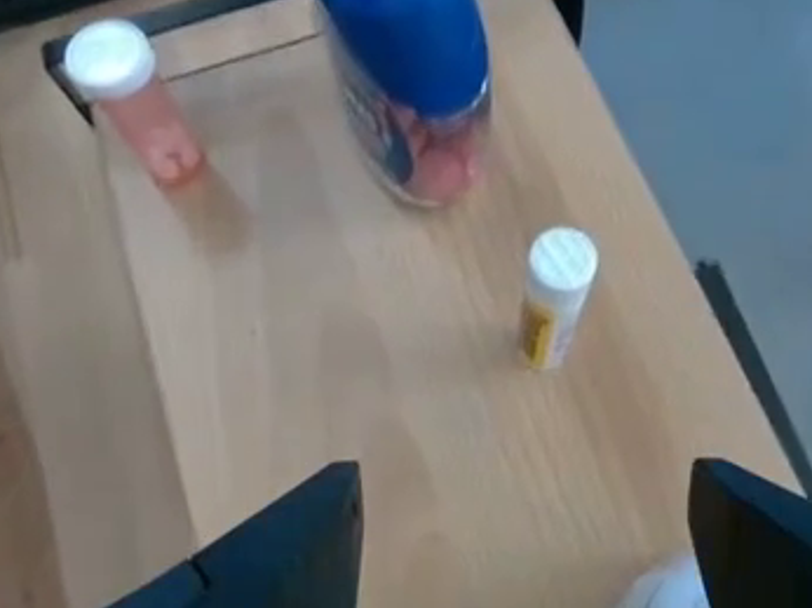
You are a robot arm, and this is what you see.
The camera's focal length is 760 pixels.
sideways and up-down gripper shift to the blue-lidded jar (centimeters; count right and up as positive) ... -3, 7
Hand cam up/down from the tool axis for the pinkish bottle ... up
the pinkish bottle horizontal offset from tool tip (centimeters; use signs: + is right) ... -12
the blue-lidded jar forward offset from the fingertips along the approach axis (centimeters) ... 13
